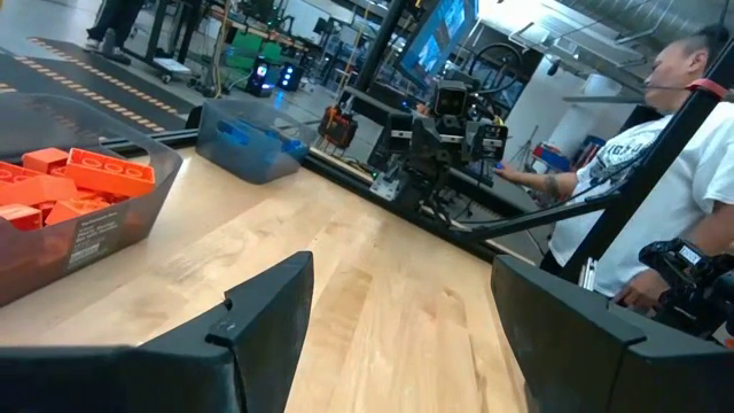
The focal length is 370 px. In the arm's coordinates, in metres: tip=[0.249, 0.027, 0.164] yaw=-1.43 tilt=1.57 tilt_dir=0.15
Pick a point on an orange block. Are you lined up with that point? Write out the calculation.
Orange block: pixel (100, 172)
Where the gripper would land if it went straight down: below the picture
Gap right in the picture ≈ -0.218 m
Gap up in the picture ≈ 0.221 m
Picture right, in the arm's axes = (cos(yaw), sin(yaw)) = (cos(-1.43), sin(-1.43)) = (0.140, -0.990)
Picture up, in the arm's axes = (-sin(yaw), cos(yaw)) = (0.990, 0.140)
Move = gap right × picture right + gap up × picture up = -0.218 × (0.140, -0.990) + 0.221 × (0.990, 0.140) = (0.188, 0.247) m
New position = tip + move = (0.249, 0.027) + (0.188, 0.247) = (0.437, 0.274) m
Length of the move = √(0.188² + 0.247²) = 0.310 m
Lined up (within 0.02 m)? 0.310 ≥ 0.02, so no
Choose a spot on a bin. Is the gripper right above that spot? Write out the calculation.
Bin: pixel (47, 121)
Where the gripper would land if it went straight down: below the picture
Gap right in the picture ≈ -0.291 m
Gap up in the picture ≈ 0.251 m
Picture right, in the arm's axes = (cos(yaw), sin(yaw)) = (cos(-1.43), sin(-1.43)) = (0.140, -0.990)
Picture up, in the arm's axes = (-sin(yaw), cos(yaw)) = (0.990, 0.140)
Move = gap right × picture right + gap up × picture up = -0.291 × (0.140, -0.990) + 0.251 × (0.990, 0.140) = (0.208, 0.323) m
New position = tip + move = (0.249, 0.027) + (0.208, 0.323) = (0.457, 0.350) m
Length of the move = √(0.208² + 0.323²) = 0.384 m
Lined up (within 0.02 m)? 0.384 ≥ 0.02, so no
